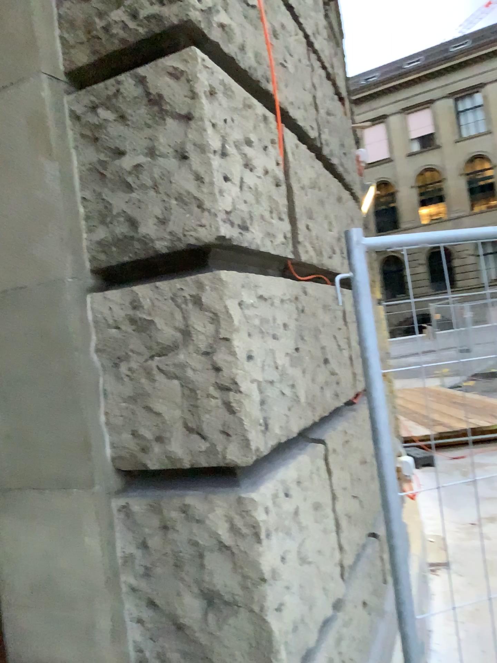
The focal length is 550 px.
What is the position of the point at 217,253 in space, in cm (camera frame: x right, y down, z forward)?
(-8, -18, 139)

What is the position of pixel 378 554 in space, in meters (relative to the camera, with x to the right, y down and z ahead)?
(0.53, 0.93, 2.21)

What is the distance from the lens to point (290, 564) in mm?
1342

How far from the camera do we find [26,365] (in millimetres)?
1401

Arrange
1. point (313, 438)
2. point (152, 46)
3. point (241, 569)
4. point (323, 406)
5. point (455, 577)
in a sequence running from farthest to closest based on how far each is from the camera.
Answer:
point (455, 577)
point (323, 406)
point (313, 438)
point (152, 46)
point (241, 569)

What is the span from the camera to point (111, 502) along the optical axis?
137 centimetres

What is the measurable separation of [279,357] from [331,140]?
144 centimetres

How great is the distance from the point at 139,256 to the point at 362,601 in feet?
4.87

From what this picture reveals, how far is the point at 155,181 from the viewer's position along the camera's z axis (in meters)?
1.29

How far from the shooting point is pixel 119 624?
4.35 ft

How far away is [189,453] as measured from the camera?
1273 mm

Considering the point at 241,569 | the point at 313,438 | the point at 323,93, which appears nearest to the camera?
the point at 241,569

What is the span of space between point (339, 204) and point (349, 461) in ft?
3.92

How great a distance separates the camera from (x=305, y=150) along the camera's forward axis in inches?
80.4

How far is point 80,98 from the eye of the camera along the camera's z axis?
1396mm

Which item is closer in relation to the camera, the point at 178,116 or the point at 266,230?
the point at 178,116

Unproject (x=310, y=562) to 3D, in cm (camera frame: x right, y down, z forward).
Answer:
(17, 63, 147)

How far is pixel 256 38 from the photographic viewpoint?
166 cm

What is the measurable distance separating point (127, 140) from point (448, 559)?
12.0 feet

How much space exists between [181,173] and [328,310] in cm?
93

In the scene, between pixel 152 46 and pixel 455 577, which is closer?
pixel 152 46

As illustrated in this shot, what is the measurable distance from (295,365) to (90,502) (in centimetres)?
66

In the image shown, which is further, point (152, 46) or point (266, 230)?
point (266, 230)
